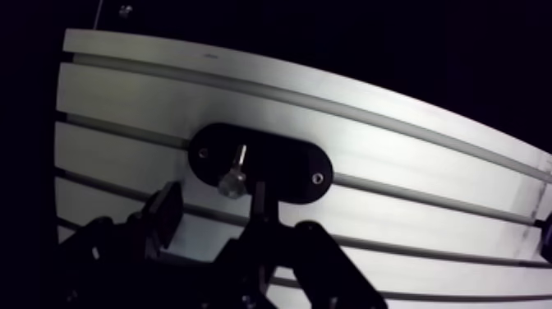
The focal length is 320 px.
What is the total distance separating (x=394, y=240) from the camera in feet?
0.809

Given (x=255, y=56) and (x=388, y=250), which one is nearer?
(x=255, y=56)

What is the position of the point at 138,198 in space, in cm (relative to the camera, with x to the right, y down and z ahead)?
(-11.0, 2.9, 24.1)

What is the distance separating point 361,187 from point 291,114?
8.0 centimetres

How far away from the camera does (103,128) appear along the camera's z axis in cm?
22.6

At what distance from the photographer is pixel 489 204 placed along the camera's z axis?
9.44 inches

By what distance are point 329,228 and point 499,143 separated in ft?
0.560

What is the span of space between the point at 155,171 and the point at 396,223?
197 millimetres

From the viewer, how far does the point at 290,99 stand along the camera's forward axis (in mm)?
222

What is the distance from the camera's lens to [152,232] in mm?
128

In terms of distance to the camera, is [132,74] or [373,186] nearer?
[132,74]

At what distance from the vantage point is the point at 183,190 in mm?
233

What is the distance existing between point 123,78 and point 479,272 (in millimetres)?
375

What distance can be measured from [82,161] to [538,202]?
0.440 meters

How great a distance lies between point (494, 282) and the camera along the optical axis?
0.266 metres

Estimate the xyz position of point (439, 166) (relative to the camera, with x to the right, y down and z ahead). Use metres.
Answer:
(0.136, 0.003, 0.230)

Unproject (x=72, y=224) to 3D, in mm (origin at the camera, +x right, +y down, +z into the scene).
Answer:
(-186, 57, 247)

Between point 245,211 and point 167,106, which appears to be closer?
point 167,106

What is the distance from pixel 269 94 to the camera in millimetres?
221

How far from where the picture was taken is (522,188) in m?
0.236
